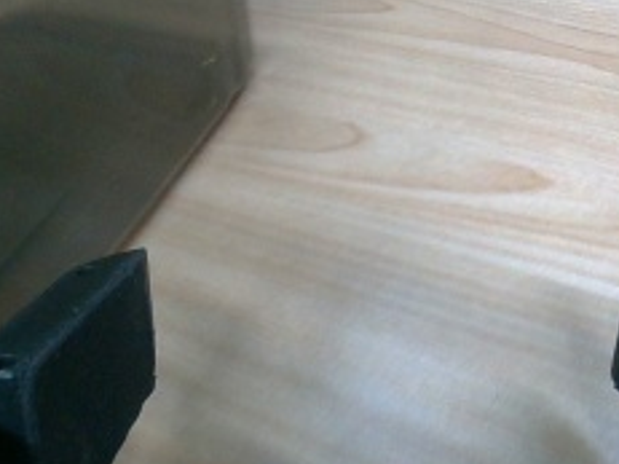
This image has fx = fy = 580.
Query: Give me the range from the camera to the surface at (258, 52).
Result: 0.197 m
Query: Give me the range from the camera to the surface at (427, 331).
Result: 0.124 m
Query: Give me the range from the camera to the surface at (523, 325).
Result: 0.122 m
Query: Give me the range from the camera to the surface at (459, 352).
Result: 0.120 m
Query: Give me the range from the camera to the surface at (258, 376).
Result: 0.123 m
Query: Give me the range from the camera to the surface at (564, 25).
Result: 0.186 m
